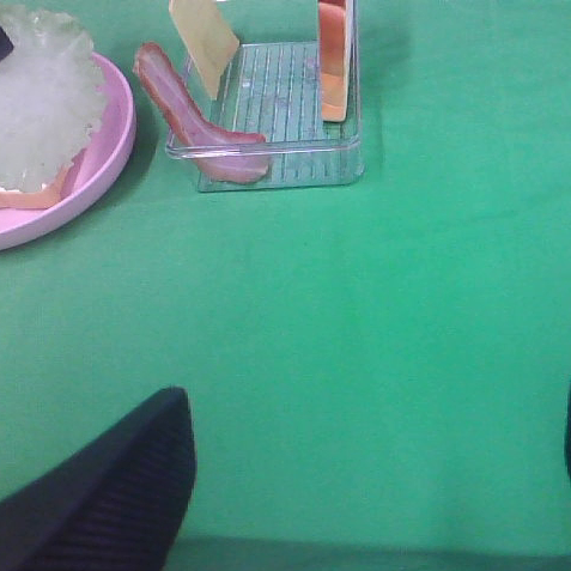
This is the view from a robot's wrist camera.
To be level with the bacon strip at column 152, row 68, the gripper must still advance 304 mm.
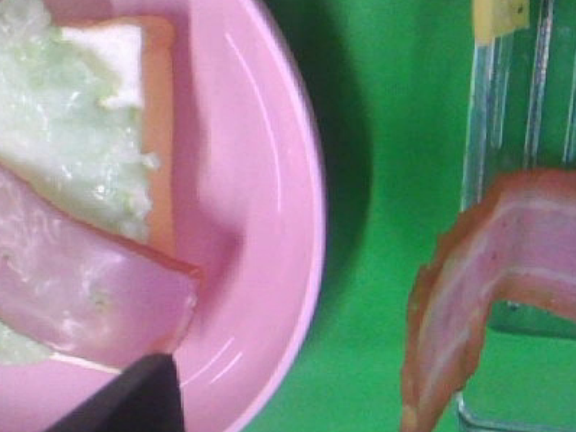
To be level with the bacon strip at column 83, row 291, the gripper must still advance 88 mm.
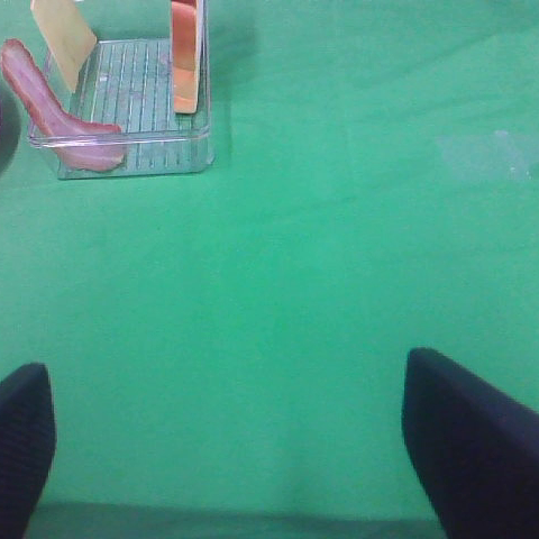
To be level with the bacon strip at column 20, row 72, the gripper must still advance 305 mm.
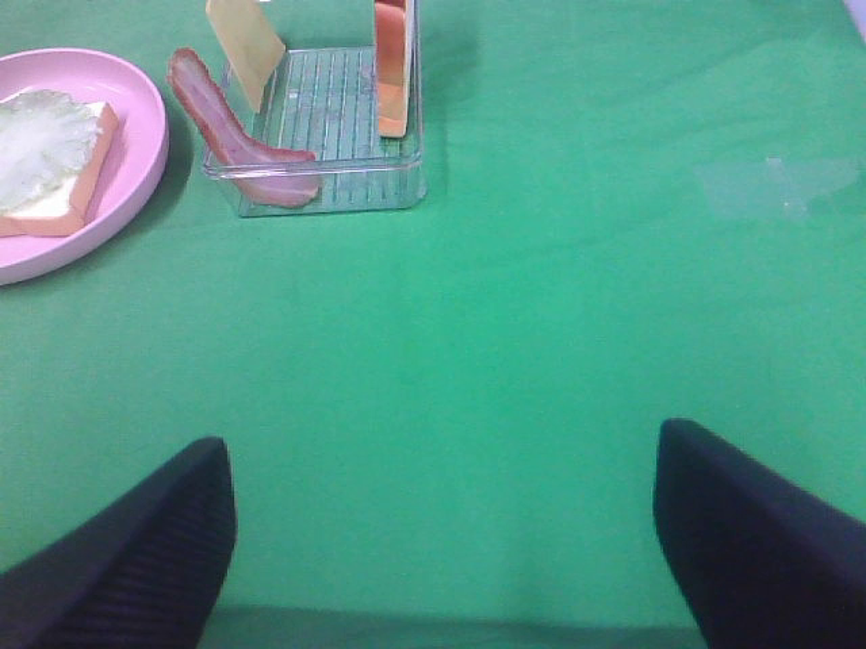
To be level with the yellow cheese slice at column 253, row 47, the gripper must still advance 412 mm.
